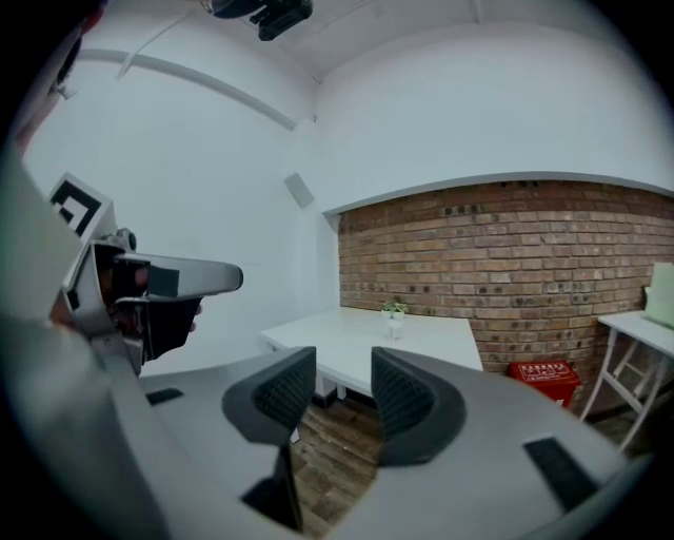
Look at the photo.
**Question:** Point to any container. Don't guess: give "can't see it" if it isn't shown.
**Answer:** (395, 330)

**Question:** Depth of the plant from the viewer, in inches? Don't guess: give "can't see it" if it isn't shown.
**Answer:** The estimated depth of the plant from the camera is 30.5 in.

